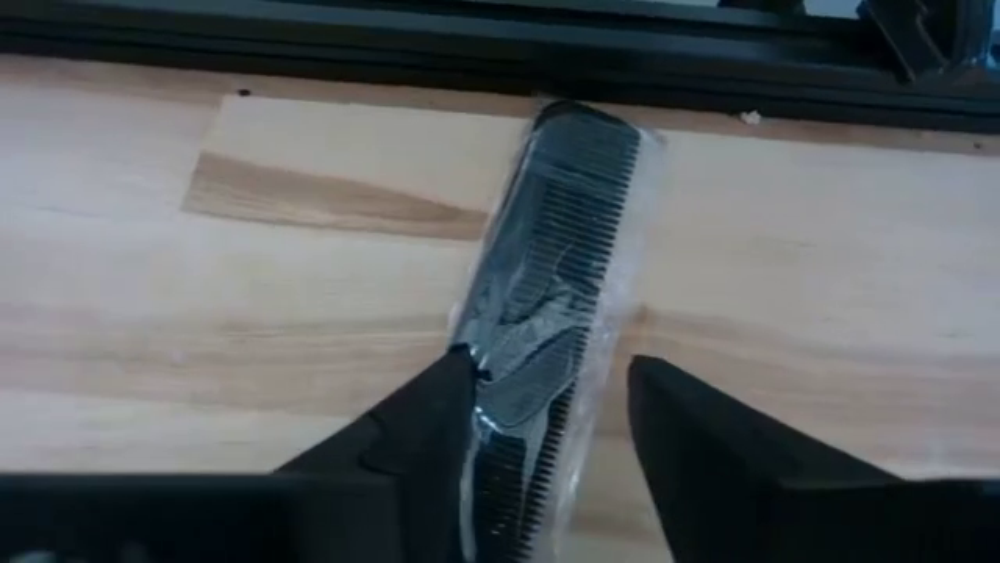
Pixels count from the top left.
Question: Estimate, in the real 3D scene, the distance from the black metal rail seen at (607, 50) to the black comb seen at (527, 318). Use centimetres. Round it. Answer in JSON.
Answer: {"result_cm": 8}

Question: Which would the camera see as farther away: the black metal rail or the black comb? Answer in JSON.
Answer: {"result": "black metal rail"}

